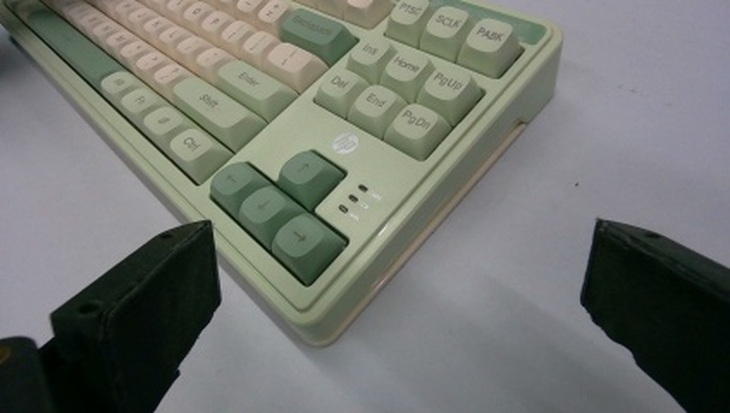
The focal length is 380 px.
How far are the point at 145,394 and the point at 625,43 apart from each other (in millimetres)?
232

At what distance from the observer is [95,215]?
17.3cm

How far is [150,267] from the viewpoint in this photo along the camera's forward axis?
68mm

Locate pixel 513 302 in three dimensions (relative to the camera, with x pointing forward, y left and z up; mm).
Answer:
(123, -49, -32)

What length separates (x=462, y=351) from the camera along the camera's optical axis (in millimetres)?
118

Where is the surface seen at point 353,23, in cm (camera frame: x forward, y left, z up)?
(17.3, 0.5, 8.5)

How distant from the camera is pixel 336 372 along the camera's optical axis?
0.120 m

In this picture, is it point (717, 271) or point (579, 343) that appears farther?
point (579, 343)

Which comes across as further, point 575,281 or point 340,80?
point 340,80

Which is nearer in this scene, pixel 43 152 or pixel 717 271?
pixel 717 271

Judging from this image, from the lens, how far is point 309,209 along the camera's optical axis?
0.419ft

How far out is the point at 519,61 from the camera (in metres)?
0.143

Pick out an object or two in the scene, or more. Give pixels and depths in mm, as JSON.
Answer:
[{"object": "keyboard", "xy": [362, 284], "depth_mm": 120}]

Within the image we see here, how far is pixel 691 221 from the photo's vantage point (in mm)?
129

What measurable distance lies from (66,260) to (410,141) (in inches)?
6.14

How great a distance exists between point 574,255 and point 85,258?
0.196m

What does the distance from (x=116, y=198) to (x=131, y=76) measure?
0.061 metres

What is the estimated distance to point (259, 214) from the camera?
0.402 feet
